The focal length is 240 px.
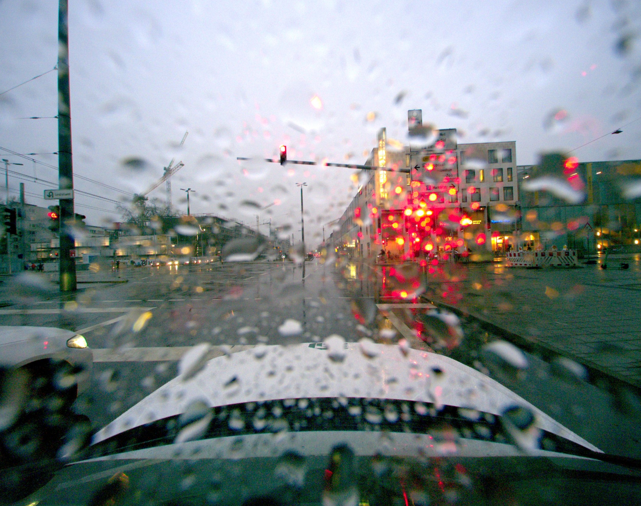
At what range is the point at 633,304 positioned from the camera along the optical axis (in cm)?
531

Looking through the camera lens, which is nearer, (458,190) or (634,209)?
(458,190)

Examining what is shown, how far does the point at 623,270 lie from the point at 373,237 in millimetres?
38774

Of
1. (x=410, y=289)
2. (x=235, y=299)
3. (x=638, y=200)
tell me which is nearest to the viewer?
(x=235, y=299)

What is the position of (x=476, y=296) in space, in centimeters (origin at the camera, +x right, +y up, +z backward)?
(464, -135, -732)

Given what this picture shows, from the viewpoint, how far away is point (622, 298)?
599cm

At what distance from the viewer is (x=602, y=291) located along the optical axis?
692 cm

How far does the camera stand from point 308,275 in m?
15.4

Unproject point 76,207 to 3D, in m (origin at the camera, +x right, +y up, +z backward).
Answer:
(-10.57, 1.83, -10.18)

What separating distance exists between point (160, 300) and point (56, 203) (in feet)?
23.1

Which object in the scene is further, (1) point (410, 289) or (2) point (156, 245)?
(2) point (156, 245)

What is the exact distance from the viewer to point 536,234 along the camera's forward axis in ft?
49.8

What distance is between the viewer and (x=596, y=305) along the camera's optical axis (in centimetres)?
558

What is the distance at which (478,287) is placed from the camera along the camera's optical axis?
28.8ft

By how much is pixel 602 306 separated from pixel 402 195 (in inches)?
282

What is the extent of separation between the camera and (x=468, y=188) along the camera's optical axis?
10.2 metres

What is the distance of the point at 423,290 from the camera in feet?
29.6

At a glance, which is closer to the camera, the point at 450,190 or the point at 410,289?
the point at 410,289

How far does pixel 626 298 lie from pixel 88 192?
18739 millimetres

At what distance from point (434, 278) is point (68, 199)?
55.1 ft

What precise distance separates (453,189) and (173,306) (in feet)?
37.3

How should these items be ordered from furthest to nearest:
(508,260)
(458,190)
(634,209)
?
(634,209)
(508,260)
(458,190)

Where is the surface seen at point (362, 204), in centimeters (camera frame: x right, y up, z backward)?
(909, 1119, -5734)
